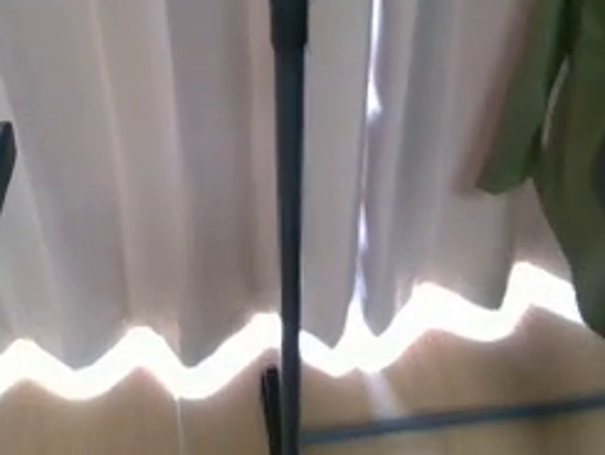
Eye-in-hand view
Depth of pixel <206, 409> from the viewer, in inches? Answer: approximately 45.6 inches
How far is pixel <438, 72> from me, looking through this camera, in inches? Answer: approximately 32.9 inches
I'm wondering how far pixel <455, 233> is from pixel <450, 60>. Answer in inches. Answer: approximately 11.4 inches
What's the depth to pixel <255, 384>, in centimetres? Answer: approximately 118.4 centimetres
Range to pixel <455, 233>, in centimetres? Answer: approximately 105.1 centimetres
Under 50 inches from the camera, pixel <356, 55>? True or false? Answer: true
